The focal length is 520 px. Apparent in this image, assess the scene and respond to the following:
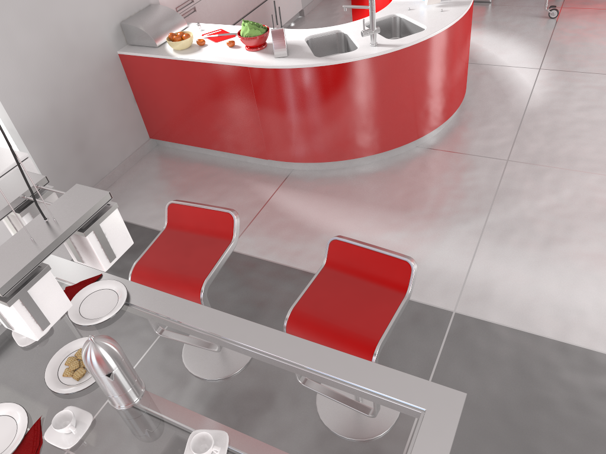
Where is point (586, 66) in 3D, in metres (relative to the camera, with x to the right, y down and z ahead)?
(2.55, -1.44, 4.72)

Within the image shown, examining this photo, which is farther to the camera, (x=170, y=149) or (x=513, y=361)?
(x=170, y=149)

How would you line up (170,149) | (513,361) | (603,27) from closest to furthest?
(513,361), (170,149), (603,27)

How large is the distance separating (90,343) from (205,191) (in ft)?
8.82

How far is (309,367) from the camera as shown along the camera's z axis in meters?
1.59

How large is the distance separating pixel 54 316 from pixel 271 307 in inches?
81.4

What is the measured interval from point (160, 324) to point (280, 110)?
2283mm

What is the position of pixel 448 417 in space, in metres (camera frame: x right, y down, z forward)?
(0.39, 0.51, 1.42)

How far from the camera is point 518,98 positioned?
14.6ft

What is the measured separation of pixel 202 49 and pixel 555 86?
3002mm

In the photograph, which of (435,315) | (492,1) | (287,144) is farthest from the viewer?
(492,1)

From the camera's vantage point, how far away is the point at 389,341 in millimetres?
2806

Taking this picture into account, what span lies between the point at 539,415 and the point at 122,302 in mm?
1903

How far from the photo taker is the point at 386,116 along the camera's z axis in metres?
3.77

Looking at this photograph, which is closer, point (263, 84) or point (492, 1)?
point (263, 84)

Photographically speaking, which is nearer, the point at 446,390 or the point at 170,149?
the point at 446,390

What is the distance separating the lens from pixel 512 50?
5136 millimetres

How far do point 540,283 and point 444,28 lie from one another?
6.05 feet

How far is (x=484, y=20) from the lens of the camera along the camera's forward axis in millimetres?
5739

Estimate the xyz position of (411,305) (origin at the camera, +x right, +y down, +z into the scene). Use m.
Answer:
(0.61, 0.45, 2.97)

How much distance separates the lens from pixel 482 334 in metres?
2.77

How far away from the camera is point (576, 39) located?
5137 millimetres

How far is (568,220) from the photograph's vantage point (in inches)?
130
